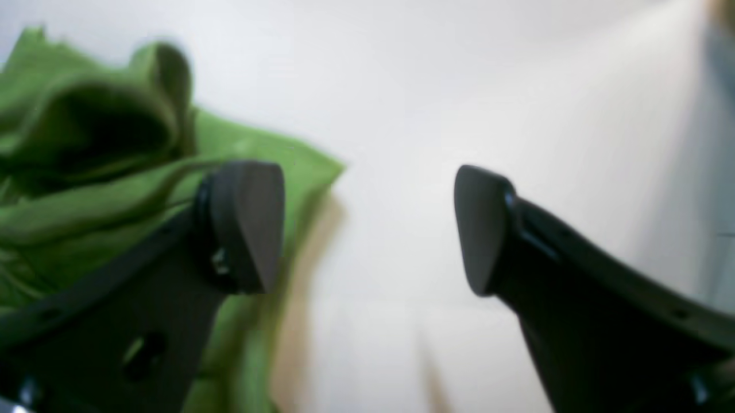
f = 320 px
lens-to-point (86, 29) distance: 0.172 m
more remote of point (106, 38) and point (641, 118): Point (641, 118)
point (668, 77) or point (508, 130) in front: Point (508, 130)
